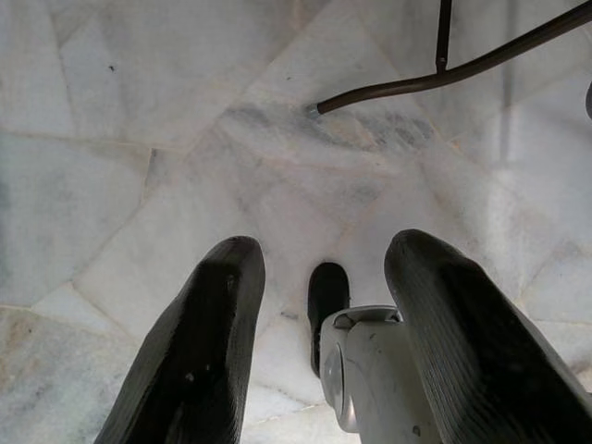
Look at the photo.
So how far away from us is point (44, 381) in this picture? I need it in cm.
63.6 centimetres
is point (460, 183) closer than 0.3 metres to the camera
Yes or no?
no
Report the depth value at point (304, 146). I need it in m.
0.682 metres
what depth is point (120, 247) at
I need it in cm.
66.2 centimetres
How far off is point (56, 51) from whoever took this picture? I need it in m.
0.704 metres
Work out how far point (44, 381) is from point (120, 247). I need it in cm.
25.7 centimetres
